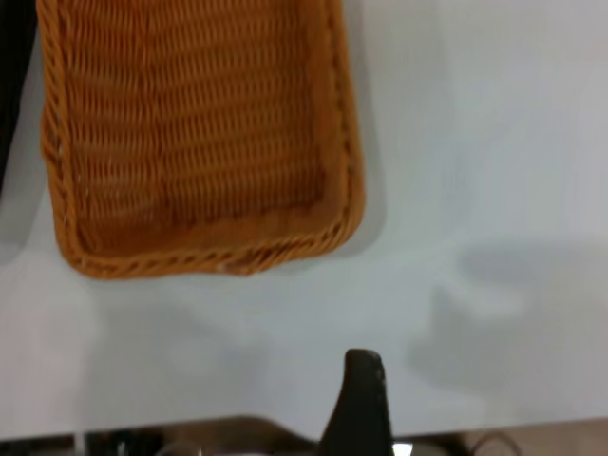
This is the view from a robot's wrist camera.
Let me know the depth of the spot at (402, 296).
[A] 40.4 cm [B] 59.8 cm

[A]

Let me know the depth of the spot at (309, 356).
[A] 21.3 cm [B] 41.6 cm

[B]

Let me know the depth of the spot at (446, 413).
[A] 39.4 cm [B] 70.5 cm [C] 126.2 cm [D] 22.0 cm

[A]

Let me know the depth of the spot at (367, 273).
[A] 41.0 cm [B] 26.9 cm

[A]

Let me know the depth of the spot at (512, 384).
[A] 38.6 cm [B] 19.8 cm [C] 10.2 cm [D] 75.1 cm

[A]

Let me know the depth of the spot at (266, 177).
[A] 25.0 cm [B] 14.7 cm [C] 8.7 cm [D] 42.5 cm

[D]

